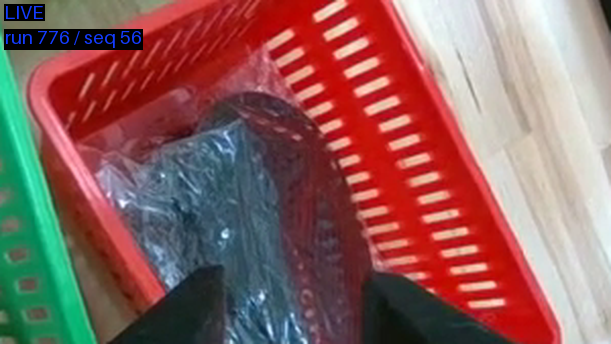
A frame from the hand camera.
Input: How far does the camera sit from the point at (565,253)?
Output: 13.0 in
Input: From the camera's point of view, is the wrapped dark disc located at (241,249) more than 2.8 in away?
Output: yes
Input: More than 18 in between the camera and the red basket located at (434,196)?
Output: no
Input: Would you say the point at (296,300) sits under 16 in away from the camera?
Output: yes
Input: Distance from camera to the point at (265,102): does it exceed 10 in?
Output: no
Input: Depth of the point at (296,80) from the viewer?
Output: 9.1 in
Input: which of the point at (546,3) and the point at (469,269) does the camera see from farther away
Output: the point at (546,3)
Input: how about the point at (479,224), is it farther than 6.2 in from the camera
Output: yes
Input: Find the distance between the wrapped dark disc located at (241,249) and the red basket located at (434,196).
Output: 3.1 in
